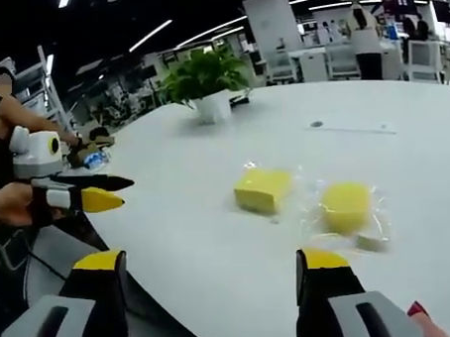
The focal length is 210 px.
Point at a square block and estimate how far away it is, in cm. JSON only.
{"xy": [264, 189], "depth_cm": 34.7}
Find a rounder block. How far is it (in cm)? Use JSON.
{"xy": [349, 206], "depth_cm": 24.5}
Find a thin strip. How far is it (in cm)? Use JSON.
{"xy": [358, 131], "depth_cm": 45.7}
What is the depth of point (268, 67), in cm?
331.2
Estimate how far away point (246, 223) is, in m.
0.35
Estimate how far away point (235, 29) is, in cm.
487.8
